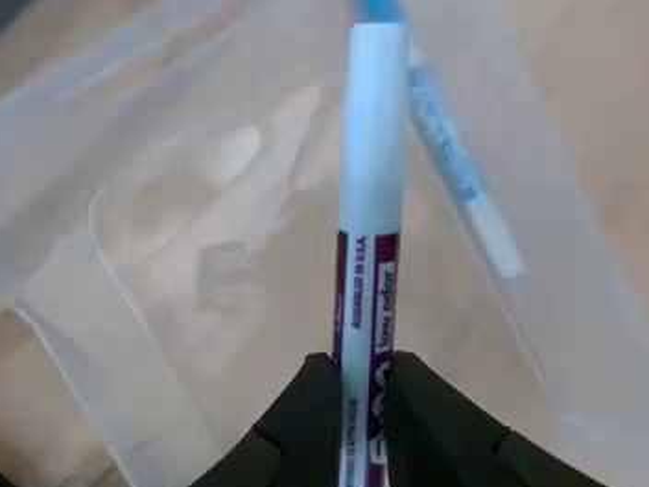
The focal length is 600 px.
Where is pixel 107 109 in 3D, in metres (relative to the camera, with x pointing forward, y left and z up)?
(0.213, 0.078, 0.048)

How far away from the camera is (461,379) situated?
219 millimetres

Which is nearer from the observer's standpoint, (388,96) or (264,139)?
(388,96)

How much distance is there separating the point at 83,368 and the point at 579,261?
18.8 centimetres

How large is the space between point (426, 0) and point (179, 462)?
0.626ft

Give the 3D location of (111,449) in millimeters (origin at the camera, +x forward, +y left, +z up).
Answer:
(220, 82, -79)

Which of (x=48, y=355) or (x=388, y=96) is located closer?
(x=388, y=96)

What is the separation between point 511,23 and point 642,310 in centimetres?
11.3

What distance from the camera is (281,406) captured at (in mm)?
80

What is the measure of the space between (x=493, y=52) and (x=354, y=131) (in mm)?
143

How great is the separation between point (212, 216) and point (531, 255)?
0.382 feet

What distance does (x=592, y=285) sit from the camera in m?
0.22

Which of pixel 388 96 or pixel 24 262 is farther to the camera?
pixel 24 262

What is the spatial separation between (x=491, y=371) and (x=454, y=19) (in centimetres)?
12.6

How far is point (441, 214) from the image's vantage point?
21.6 cm

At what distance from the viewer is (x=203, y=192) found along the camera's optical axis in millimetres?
216

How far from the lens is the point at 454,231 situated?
0.709 ft

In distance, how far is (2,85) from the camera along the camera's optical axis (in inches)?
8.32

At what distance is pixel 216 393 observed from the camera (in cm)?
22.0

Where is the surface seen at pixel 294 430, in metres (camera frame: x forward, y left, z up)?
(0.072, 0.004, -0.023)

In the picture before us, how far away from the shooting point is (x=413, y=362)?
100 millimetres
